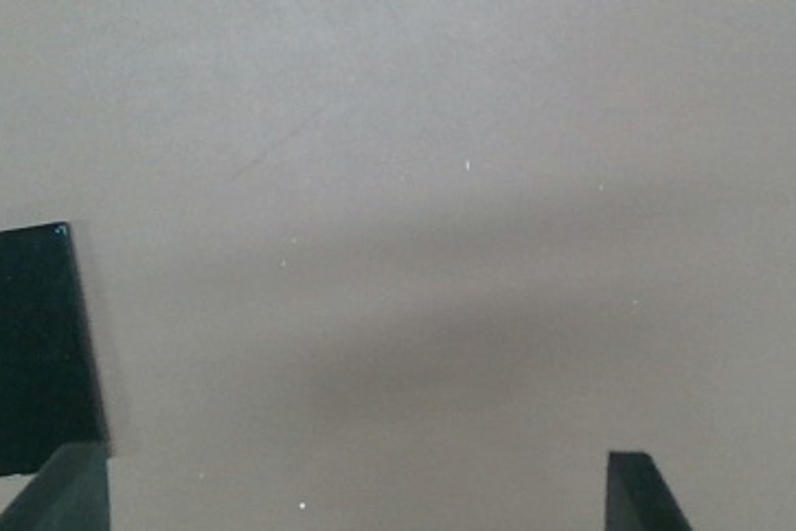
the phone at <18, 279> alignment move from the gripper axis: Left 243 millimeters, then down 59 millimeters.
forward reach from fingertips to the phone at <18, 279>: 373 millimeters.
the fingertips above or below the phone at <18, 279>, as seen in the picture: Below.
